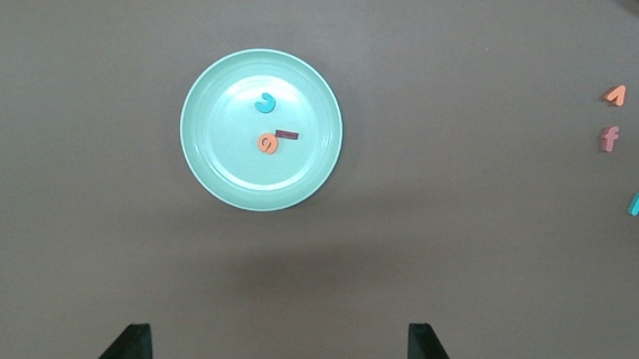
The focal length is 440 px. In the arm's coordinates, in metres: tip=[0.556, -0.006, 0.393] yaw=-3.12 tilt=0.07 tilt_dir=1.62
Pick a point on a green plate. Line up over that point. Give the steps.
Green plate: pixel (216, 164)
Spot straight below the gripper: (300, 169)
Offset right in the image ≈ -0.105 m
Offset up in the image ≈ 0.009 m
Image right, in the arm's axes = (cos(yaw), sin(yaw)) = (cos(-3.12), sin(-3.12)) = (-1.000, -0.022)
Image up, in the arm's axes = (-sin(yaw), cos(yaw)) = (0.022, -1.000)
Move = offset right × image right + offset up × image up = -0.105 × (-1.000, -0.022) + 0.009 × (0.022, -1.000) = (0.105, -0.007) m
Goal = tip + move = (0.556, -0.006) + (0.105, -0.007) = (0.661, -0.013) m
Length of the move = √(0.105² + (-0.007)²) = 0.105 m
Lined up already (within 0.02 m)? 0.105 ≥ 0.02, so no
